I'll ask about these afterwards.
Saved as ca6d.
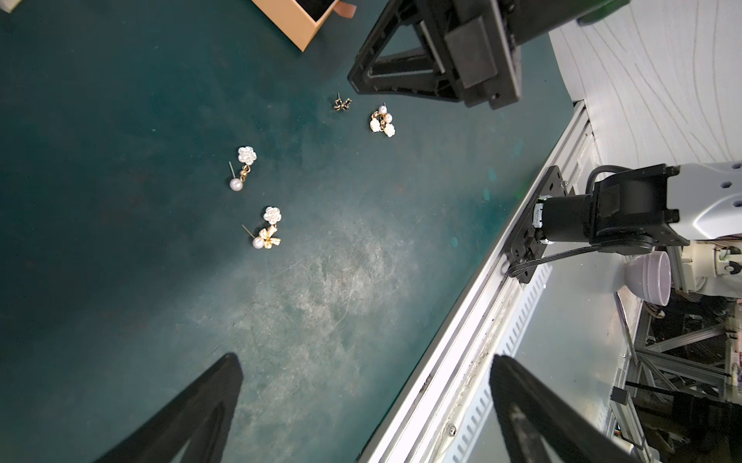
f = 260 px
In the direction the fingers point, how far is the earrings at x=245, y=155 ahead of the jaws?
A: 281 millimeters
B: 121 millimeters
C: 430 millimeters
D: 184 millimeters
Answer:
B: 121 millimeters
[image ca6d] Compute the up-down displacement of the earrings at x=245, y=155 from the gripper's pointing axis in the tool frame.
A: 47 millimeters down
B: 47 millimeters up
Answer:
B: 47 millimeters up
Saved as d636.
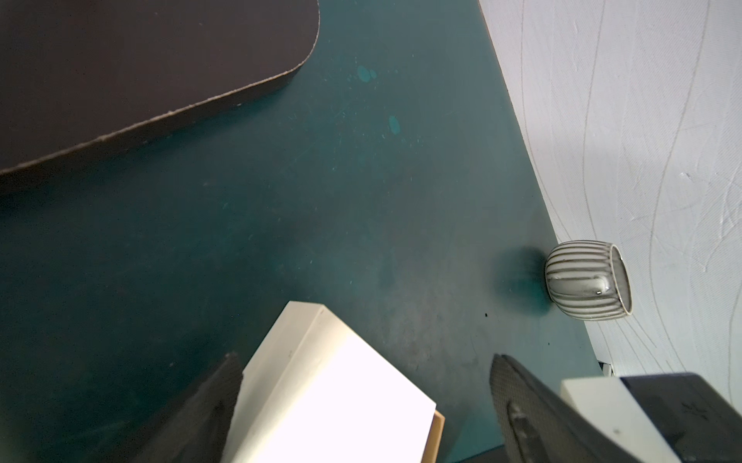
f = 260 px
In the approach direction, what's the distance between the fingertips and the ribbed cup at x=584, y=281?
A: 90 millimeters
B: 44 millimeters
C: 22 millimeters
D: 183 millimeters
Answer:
D: 183 millimeters
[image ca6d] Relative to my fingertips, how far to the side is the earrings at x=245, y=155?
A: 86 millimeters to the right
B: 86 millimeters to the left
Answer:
B: 86 millimeters to the left
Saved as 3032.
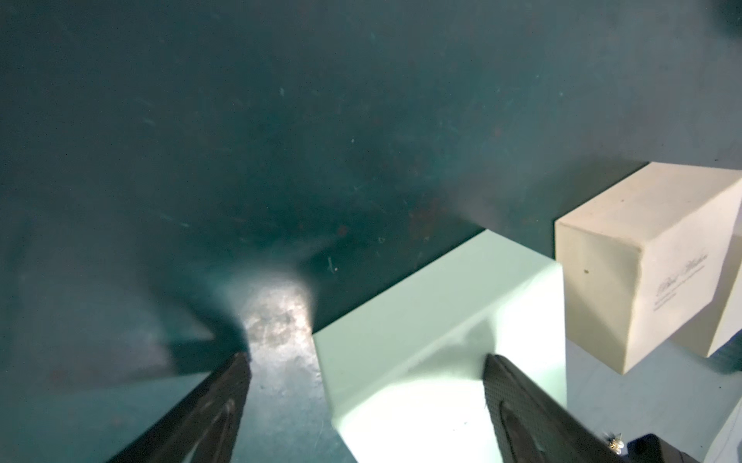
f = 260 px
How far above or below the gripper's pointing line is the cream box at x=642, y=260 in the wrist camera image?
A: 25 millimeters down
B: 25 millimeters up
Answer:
B: 25 millimeters up
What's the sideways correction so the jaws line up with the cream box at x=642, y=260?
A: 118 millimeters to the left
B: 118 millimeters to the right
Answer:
B: 118 millimeters to the right
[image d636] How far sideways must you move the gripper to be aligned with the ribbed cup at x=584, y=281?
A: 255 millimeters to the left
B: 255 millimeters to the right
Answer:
B: 255 millimeters to the right
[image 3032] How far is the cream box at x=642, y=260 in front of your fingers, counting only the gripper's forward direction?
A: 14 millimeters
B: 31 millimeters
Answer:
B: 31 millimeters
